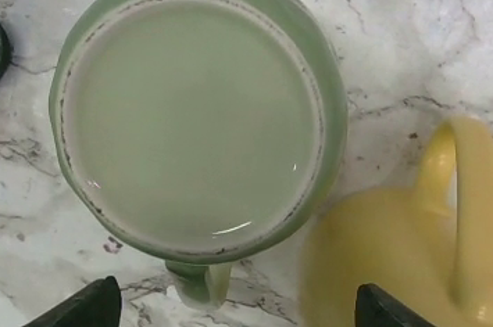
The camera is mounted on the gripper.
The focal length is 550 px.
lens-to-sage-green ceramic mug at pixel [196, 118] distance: 5.6 inches
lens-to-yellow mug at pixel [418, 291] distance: 6.3 inches
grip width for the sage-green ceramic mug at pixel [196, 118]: 3.1 inches
